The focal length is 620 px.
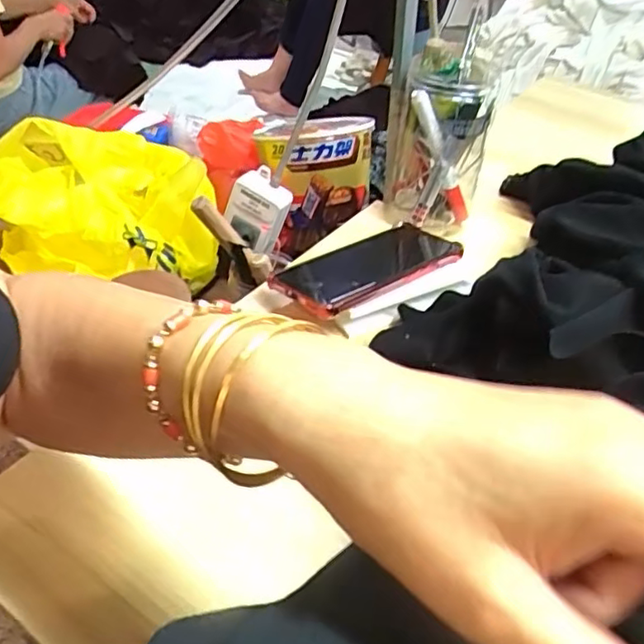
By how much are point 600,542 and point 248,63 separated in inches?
104.37

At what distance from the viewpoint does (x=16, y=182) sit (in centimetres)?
65.5

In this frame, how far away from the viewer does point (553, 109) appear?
0.891 metres

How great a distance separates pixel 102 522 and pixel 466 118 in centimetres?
42.5

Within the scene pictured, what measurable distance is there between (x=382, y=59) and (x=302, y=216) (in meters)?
1.914

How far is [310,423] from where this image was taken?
178mm

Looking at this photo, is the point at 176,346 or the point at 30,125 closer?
the point at 176,346

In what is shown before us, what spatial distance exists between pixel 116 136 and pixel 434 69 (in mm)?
357

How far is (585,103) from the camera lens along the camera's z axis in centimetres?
92.5

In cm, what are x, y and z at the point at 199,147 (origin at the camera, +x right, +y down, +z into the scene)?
(-16.4, -23.3, 83.2)

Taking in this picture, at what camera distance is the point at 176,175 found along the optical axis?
26.64 inches

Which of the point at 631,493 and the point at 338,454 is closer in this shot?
the point at 631,493

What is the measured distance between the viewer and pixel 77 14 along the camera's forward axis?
5.674 ft

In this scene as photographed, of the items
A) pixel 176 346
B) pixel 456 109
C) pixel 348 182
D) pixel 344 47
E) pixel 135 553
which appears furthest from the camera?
pixel 344 47

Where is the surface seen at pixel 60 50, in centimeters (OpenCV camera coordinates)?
(-67.6, -70.1, 160.9)

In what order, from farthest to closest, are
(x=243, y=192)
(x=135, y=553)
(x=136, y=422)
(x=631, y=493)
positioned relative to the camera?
(x=243, y=192) → (x=135, y=553) → (x=136, y=422) → (x=631, y=493)

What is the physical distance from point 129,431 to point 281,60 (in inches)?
92.57

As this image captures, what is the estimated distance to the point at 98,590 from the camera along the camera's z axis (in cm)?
33.5

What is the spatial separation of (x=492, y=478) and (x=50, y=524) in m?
0.296

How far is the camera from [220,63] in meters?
2.519

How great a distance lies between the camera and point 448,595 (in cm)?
15.4

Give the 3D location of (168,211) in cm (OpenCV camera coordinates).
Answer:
(-16.7, -11.9, 67.4)

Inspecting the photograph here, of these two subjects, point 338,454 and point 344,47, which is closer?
point 338,454
